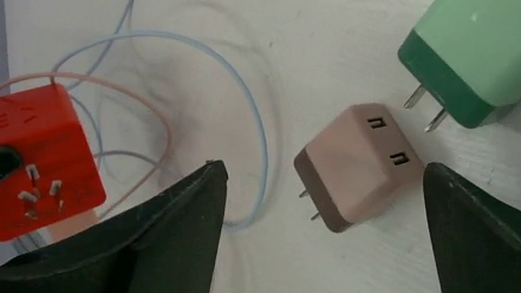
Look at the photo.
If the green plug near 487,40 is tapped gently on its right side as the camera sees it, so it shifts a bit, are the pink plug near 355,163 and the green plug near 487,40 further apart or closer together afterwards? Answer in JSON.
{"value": "closer together"}
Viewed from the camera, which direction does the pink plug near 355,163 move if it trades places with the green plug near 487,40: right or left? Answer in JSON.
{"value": "right"}
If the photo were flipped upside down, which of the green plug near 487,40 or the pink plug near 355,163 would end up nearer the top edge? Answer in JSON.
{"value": "the pink plug"}
